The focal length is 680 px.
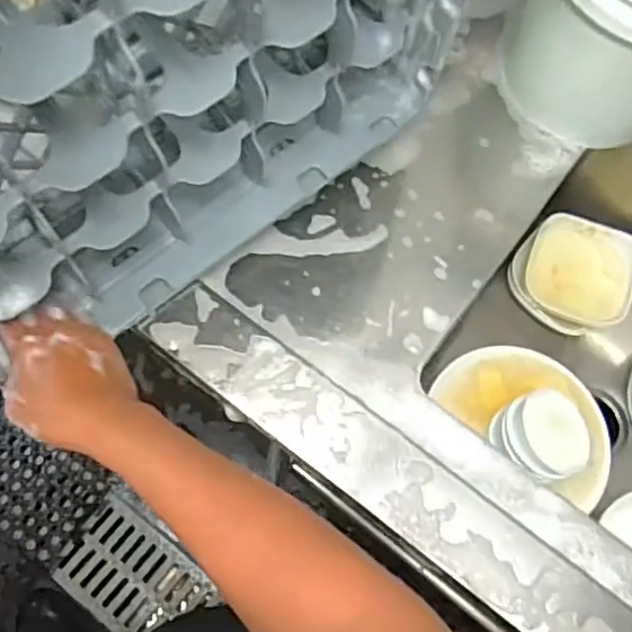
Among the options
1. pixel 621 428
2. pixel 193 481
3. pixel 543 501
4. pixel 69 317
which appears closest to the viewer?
pixel 193 481

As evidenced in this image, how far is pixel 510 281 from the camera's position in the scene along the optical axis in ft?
3.391

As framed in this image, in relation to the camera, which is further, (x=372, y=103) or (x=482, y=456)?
(x=372, y=103)

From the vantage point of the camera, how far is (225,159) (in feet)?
1.888

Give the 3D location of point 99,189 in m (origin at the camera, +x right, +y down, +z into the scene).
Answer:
(-0.175, -0.101, 0.555)

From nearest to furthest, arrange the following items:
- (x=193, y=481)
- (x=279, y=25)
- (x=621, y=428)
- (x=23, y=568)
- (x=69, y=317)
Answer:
(x=193, y=481)
(x=279, y=25)
(x=69, y=317)
(x=621, y=428)
(x=23, y=568)

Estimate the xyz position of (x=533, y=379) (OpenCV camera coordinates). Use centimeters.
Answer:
(30.7, 9.0, 96.1)

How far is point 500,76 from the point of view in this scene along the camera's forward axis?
0.809 meters

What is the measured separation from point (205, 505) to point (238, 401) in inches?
7.19

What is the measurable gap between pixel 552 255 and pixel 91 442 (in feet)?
2.497

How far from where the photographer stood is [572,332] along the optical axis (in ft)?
3.384

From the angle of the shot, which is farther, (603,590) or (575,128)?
(575,128)

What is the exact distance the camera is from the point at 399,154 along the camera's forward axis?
30.22 inches

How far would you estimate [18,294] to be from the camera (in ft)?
1.697

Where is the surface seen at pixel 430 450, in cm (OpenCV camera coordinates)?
(10.6, 12.4, 62.5)

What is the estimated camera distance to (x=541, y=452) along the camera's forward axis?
873 mm

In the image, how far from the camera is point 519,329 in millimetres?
1042

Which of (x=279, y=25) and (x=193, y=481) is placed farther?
(x=279, y=25)

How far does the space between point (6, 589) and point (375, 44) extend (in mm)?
1305

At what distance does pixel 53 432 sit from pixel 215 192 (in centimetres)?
27.6

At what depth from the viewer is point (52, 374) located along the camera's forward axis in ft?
1.706

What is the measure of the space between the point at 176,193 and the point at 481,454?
1.233ft

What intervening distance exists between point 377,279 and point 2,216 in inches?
14.62
